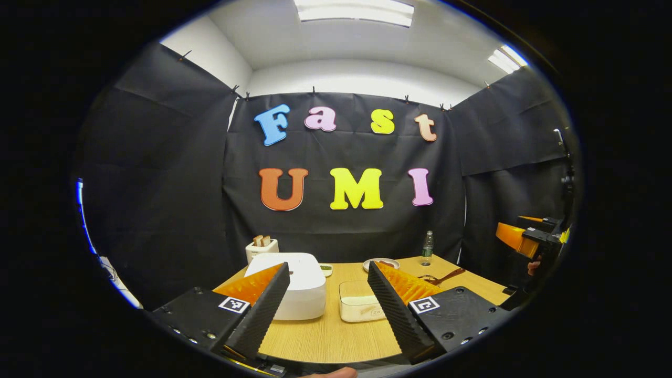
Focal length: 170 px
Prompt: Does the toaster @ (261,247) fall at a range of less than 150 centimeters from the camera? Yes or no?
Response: yes

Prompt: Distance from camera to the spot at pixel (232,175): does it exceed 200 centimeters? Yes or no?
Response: no

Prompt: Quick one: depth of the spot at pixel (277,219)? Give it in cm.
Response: I'd estimate 101.1 centimeters.

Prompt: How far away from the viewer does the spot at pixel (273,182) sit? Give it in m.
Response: Roughly 1.043 meters from the viewpoint.

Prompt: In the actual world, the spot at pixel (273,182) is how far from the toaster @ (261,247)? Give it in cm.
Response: That's roughly 49.9 centimeters.

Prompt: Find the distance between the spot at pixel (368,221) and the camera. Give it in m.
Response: Close to 1.065 meters.

